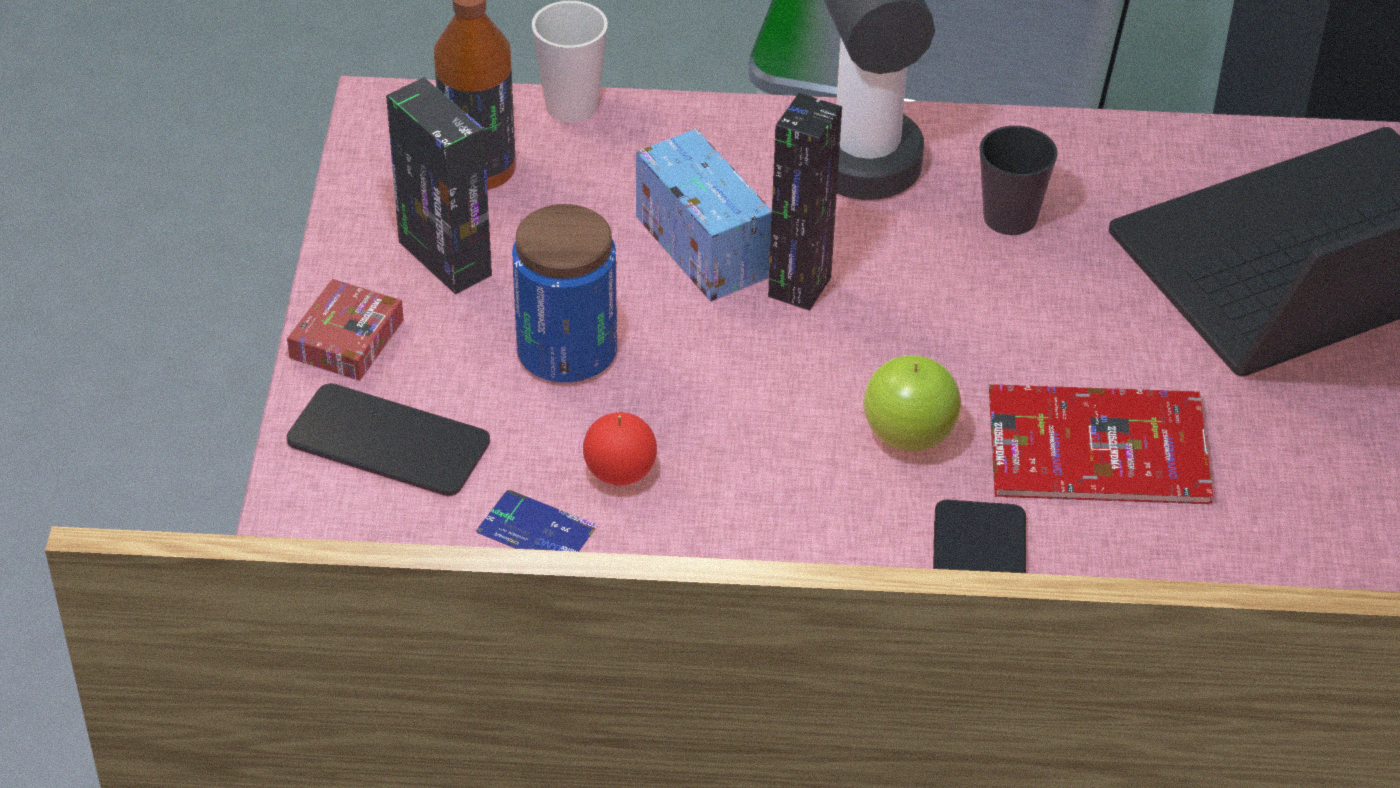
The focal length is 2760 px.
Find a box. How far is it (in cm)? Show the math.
Location: (703, 214)
Opposite edges: (647, 148), (762, 280)
Size in pixels = sqrt((762 - 647)**2 + (280 - 148)**2) = 175 px
True size ~ 15.8 cm
Depth = focal length * true size / size in pixels = 2760 * 15.8 / 175 = 249.2 cm
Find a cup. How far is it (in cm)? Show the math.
Location: (570, 58)
Opposite edges: (538, 62), (602, 62)
Size in pixels = 602 - 538 = 64 px
True size ~ 6.0 cm
Depth = focal length * true size / size in pixels = 2760 * 6.0 / 64 = 258.8 cm
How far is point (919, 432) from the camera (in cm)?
229.8
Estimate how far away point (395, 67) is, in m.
4.128
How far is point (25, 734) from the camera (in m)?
3.248
